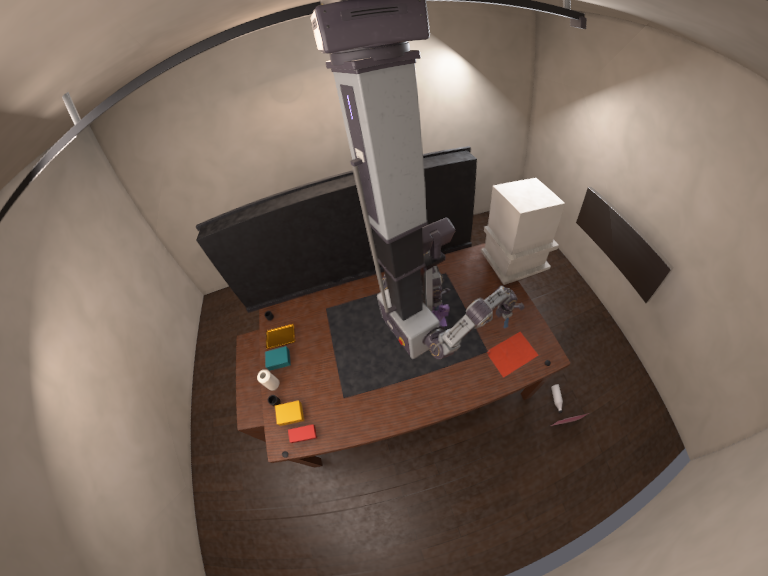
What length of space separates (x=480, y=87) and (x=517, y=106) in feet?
1.776

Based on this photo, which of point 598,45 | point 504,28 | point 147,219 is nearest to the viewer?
point 598,45

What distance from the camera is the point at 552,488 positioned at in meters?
1.583

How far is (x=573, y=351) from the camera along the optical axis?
225.3 cm

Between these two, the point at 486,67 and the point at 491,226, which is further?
the point at 486,67

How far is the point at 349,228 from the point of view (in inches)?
72.09

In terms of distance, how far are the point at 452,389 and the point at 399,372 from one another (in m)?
0.325

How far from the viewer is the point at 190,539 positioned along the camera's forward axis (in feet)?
4.692

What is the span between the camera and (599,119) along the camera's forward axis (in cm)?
176.0

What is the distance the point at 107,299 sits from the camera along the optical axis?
5.370ft

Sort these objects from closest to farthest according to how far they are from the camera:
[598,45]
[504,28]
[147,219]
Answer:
[598,45], [504,28], [147,219]

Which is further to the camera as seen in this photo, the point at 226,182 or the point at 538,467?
the point at 226,182

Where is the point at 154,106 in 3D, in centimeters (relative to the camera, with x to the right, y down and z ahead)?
(-197.4, -156.1, 162.3)

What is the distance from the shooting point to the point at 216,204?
2554 millimetres

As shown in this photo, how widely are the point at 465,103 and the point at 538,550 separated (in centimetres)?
391.2

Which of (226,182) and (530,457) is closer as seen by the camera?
(530,457)

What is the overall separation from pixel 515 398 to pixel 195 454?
293.2cm

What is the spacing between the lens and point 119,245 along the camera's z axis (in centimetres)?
188.8

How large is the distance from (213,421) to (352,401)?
1717 millimetres

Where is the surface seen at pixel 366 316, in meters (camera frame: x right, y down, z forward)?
(-0.117, 0.190, 1.948)

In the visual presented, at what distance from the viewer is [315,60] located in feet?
6.070

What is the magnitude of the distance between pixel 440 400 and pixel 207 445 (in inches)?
87.27

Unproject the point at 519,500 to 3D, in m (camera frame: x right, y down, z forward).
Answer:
(0.992, 1.556, 1.590)
